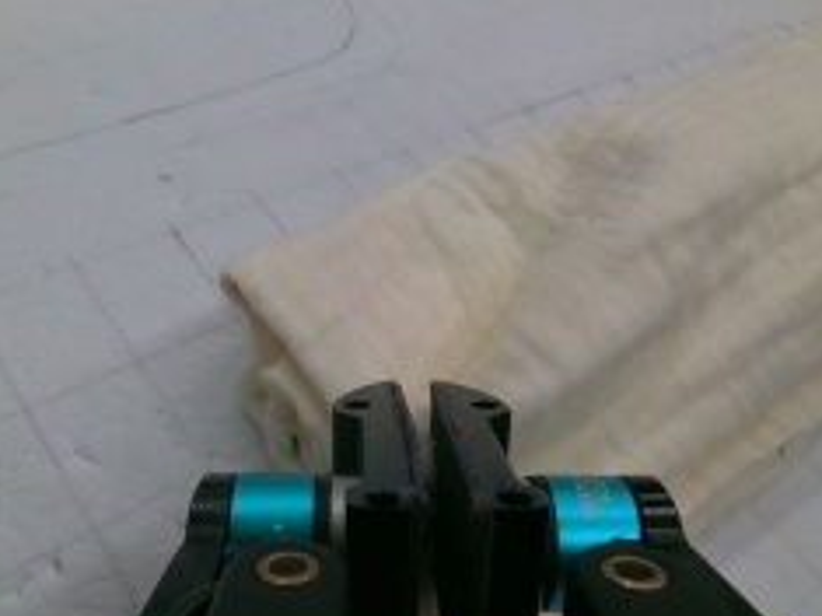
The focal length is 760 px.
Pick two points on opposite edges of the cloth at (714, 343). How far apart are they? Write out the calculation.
Real size ≈ 7.9 cm
Edges: (626, 102), (765, 480)
Size in pixels = sqrt((765 - 626)^2 + (480 - 102)^2) = 403 px
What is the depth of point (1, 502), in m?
0.110
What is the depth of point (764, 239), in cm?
13.2
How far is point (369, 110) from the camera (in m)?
0.177
